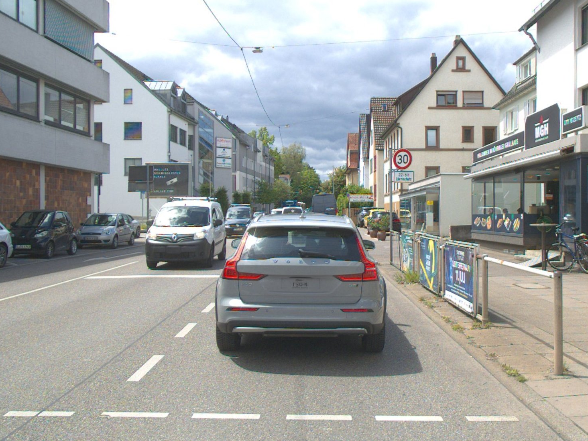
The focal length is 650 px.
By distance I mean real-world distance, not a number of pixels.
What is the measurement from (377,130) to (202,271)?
50.3 meters

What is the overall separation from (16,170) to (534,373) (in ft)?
83.8

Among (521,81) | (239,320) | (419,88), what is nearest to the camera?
(239,320)

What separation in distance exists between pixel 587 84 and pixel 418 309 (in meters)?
15.2

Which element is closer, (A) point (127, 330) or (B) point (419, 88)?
(A) point (127, 330)

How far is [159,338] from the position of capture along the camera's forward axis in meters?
7.95

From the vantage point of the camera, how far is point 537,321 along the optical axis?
28.0 feet

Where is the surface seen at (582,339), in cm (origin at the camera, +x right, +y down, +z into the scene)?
(333, 131, 731)

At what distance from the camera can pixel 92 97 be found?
112ft

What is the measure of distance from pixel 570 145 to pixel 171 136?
50320 millimetres

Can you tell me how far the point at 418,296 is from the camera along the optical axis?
1154 cm

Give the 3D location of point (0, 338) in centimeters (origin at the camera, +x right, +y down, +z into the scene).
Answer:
(-347, 133, 791)

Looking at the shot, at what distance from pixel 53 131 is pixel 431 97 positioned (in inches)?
1108

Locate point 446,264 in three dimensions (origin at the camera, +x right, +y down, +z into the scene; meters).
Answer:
(2.62, 0.72, 11.05)

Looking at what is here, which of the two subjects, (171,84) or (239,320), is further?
(171,84)

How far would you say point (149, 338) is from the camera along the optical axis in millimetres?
7887

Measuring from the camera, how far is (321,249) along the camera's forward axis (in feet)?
26.1

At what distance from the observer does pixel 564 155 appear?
16.4 metres

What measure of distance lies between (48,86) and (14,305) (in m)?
21.6

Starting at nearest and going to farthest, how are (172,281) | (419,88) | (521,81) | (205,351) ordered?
(205,351) → (172,281) → (521,81) → (419,88)

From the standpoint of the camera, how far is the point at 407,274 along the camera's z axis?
45.2ft

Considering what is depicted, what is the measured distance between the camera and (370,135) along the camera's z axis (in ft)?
231

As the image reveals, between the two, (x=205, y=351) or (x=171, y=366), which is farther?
(x=205, y=351)
